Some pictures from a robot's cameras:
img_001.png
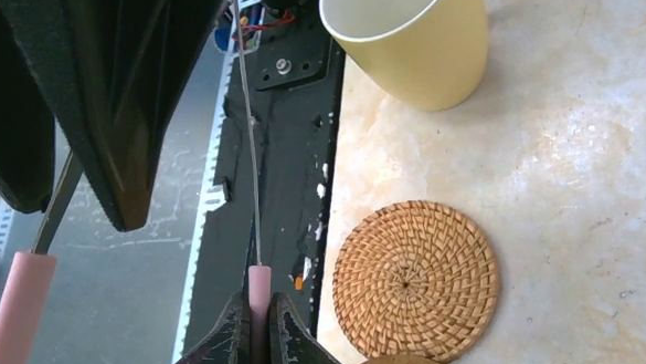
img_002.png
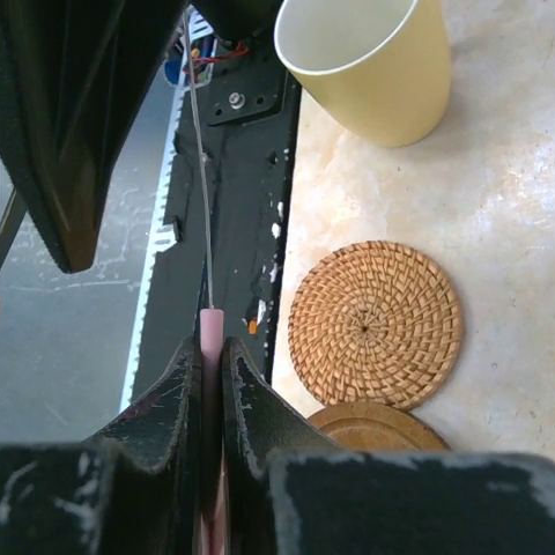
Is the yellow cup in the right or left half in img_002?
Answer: right
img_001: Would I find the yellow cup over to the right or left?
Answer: right
